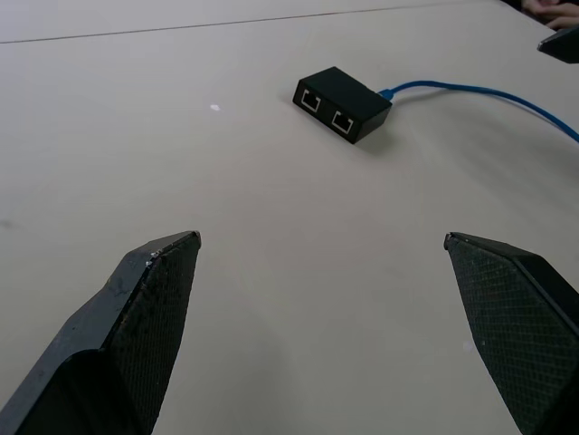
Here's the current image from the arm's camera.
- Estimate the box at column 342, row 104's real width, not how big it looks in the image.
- 2.5 inches
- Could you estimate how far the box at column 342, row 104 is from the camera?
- 9.6 inches
